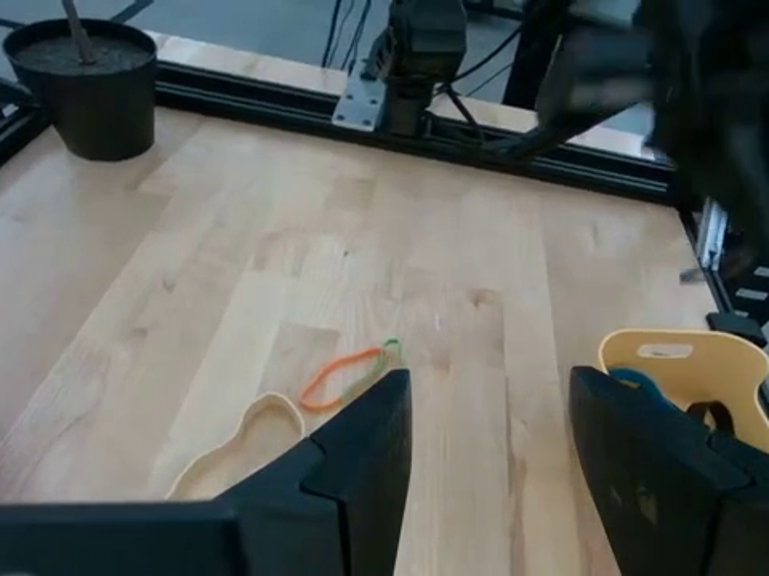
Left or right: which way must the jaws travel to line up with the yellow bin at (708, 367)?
right
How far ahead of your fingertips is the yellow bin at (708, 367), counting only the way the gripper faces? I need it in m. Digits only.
0.263
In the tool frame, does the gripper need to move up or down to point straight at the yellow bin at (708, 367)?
down
